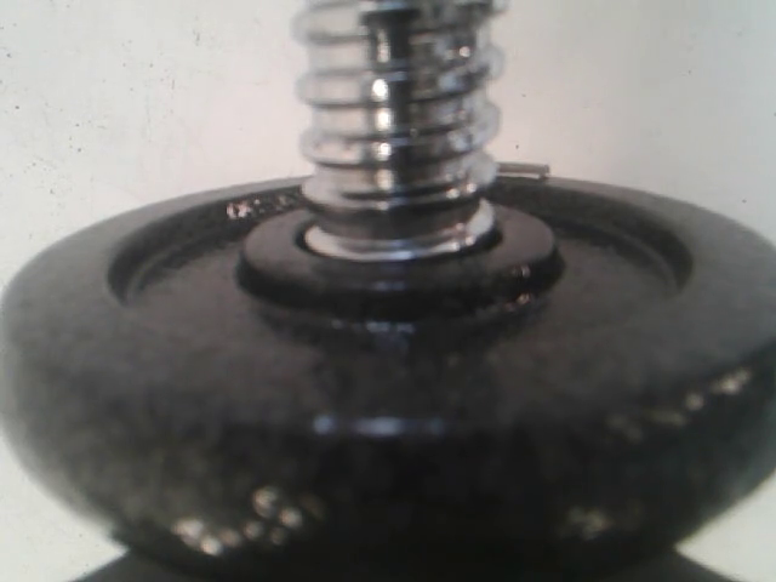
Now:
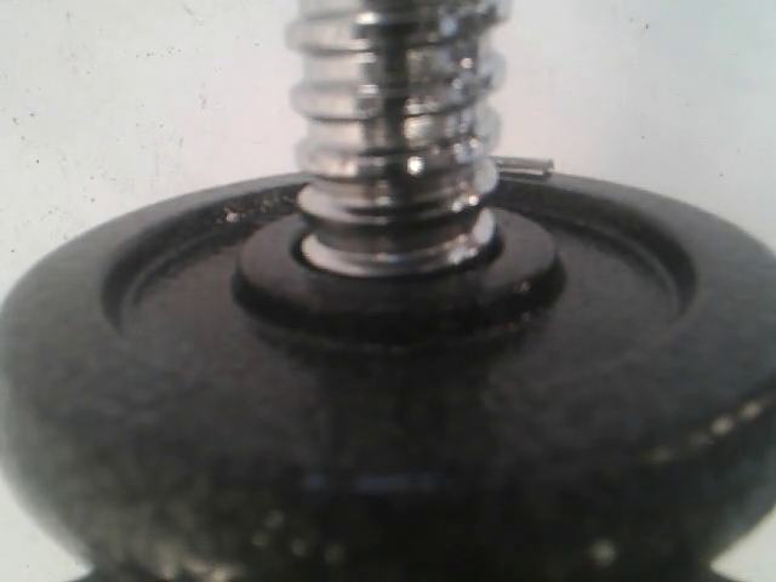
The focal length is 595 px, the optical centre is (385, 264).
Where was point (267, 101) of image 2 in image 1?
[268, 33]
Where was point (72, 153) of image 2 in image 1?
[55, 95]
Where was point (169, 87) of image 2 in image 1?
[158, 19]
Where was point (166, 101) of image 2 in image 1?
[156, 35]
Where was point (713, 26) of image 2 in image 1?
out of view
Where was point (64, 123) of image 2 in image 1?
[45, 61]
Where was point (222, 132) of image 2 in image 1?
[219, 70]
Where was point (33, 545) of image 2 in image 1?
[35, 513]
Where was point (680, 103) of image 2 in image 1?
[733, 31]
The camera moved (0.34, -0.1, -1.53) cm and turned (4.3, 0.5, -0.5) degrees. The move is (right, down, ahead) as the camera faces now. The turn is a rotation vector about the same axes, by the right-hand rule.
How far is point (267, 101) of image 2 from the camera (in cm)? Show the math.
Same point in image 1: (268, 33)
Lens distortion: small
Corrected for the turn = (268, 33) rotated by (-4.3, -0.5, 0.5) degrees = (267, 82)
Shift in y = 82 - 101 = -19 px
Pixels from centre = 82 - 264 = -182 px
Depth = (focal length · move down - pixels from centre · move ahead) / shift = (595 · (-0.1) - (-182) · (-1.53)) / (-19) = (-59.5 - 278.46) / (-19) = -337.96 / (-19) = 17.8 cm
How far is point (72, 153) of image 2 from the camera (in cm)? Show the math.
Same point in image 1: (55, 95)
Lens distortion: small
Corrected for the turn = (55, 95) rotated by (-4.3, -0.5, 0.5) degrees = (56, 139)
Shift in x = 56 - 72 = -16 px
Pixels from centre = 56 - 385 = -329 px
Depth = (focal length · move right - pixels from centre · move ahead) / shift = (595 · 0.34 - (-329) · (-1.53)) / (-16) = (202.3 - 503.37) / (-16) = -301.07 / (-16) = 18.8 cm
